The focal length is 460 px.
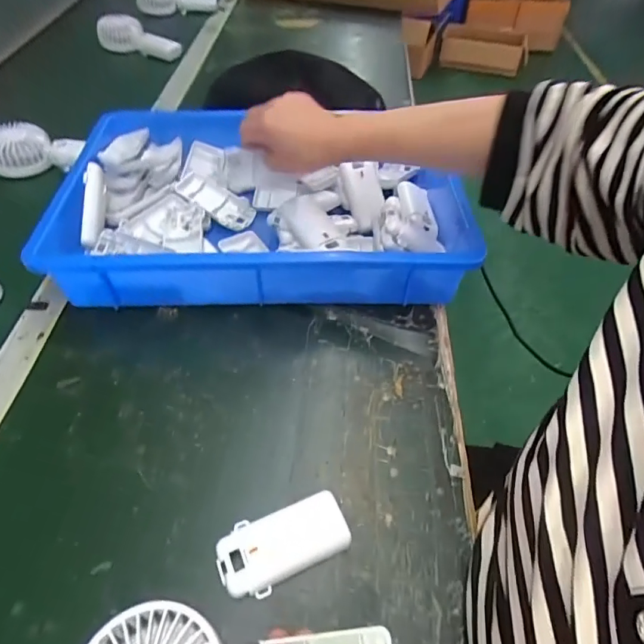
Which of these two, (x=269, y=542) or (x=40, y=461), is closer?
(x=269, y=542)

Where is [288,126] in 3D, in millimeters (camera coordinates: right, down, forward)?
(-31, -180, 426)

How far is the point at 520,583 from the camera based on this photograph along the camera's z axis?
0.23 metres

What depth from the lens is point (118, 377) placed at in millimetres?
433

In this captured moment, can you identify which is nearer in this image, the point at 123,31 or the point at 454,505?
the point at 454,505

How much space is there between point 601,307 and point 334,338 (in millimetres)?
989

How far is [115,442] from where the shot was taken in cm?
39.5

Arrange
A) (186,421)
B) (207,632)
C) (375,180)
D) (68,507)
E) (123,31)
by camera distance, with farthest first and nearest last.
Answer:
1. (123,31)
2. (375,180)
3. (186,421)
4. (68,507)
5. (207,632)

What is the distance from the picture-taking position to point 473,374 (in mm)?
1320

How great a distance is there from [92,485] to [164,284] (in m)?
0.19

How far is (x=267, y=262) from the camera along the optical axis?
1.404 ft

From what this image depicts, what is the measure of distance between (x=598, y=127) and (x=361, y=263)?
0.21 metres

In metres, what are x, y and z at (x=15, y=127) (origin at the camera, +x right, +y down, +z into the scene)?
(-0.448, -0.283, 0.678)

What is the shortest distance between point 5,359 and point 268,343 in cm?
25.3

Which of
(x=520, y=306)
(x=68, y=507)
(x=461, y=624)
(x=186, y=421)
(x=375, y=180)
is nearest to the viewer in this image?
(x=461, y=624)

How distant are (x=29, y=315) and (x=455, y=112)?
1.506 feet

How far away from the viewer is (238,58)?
1.02 metres

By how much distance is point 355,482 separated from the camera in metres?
0.37

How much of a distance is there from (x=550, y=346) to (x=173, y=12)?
4.395 feet

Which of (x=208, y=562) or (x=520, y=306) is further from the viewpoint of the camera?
(x=520, y=306)

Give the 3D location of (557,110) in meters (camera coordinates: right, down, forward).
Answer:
(0.175, -0.157, 0.345)

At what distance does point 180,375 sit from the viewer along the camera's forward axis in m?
0.44

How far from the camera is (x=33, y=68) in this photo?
81.4cm
